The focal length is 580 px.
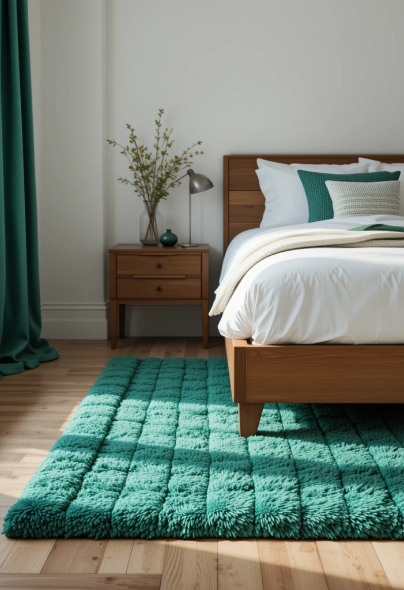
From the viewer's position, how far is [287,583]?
1253mm

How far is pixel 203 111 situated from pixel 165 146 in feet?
1.04

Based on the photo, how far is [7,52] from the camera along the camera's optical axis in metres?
2.91

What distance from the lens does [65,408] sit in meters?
2.34

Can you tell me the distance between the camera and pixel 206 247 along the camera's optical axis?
11.4 ft

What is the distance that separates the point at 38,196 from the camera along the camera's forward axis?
11.8 feet

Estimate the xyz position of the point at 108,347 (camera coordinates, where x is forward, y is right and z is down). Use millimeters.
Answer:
(3449, -557, 309)

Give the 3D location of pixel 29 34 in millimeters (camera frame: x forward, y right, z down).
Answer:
(3312, -981, -1482)

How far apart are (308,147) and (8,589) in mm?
3104

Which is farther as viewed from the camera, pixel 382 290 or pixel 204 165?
pixel 204 165

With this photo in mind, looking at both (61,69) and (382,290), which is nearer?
(382,290)

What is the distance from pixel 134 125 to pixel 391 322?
2.39 m

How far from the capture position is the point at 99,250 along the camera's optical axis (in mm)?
3641

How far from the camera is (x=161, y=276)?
335 cm

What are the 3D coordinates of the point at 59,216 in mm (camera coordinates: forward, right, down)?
(3617, -889, -489)

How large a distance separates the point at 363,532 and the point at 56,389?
62.1 inches

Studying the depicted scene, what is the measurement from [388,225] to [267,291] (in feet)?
2.41

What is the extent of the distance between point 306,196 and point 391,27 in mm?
1300

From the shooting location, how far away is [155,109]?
12.0ft

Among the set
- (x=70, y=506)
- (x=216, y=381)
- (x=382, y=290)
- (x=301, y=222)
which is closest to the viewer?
(x=70, y=506)

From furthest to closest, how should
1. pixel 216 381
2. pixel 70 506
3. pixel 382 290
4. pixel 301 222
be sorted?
pixel 301 222 > pixel 216 381 > pixel 382 290 > pixel 70 506

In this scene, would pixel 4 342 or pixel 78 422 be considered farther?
pixel 4 342

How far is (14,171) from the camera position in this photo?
293 centimetres
